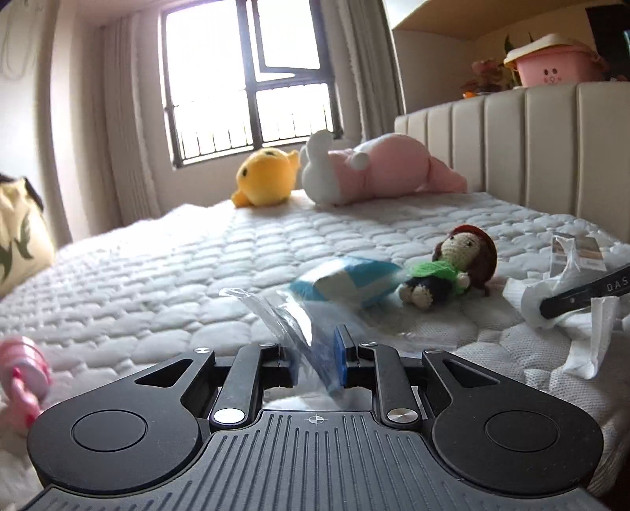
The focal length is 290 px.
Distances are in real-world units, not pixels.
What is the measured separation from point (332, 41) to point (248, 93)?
80.5 cm

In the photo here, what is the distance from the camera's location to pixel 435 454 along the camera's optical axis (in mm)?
47

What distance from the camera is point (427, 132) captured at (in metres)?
1.115

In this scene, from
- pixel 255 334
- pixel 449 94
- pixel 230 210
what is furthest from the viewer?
pixel 449 94

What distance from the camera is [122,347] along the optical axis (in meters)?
0.292

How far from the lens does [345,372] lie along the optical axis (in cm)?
9.8

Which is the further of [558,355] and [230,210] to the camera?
[230,210]

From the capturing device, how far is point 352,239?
22.04 inches

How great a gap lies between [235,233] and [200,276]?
11.45 inches

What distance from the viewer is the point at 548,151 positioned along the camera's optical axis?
1.751 ft

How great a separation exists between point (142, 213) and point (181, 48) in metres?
1.437

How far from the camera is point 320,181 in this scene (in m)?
0.822

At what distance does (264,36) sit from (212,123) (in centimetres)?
81.9

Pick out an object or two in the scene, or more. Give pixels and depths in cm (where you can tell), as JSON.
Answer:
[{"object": "headboard", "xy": [551, 149], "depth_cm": 52.1}, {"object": "mattress", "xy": [158, 283], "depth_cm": 49.1}, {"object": "window", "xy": [252, 79]}, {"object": "crocheted doll", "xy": [453, 271], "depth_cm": 28.2}]

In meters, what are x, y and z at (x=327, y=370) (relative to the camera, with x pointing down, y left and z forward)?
(0.051, -0.005, 0.129)

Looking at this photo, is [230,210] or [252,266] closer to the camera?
[252,266]

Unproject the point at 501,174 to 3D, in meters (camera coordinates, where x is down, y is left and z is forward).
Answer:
(-0.255, -0.562, 0.738)

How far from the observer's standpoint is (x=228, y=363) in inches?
3.59
